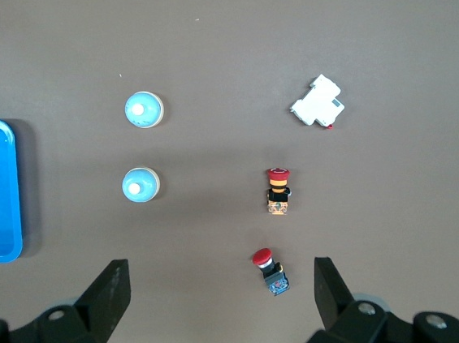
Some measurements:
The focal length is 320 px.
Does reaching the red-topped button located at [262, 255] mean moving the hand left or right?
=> right
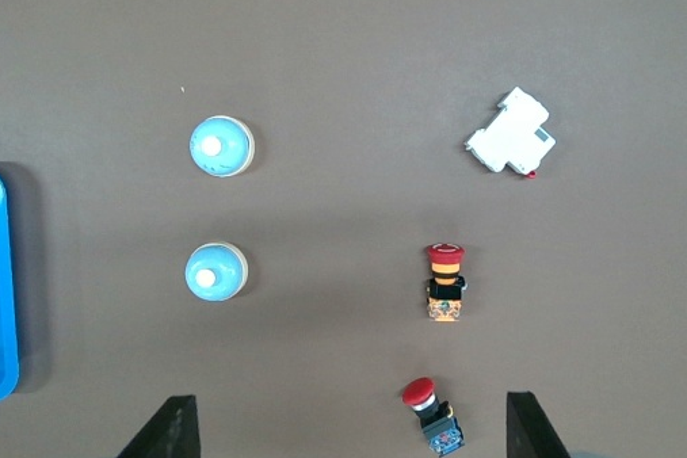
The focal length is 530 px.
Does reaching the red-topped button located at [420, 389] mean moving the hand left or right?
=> right
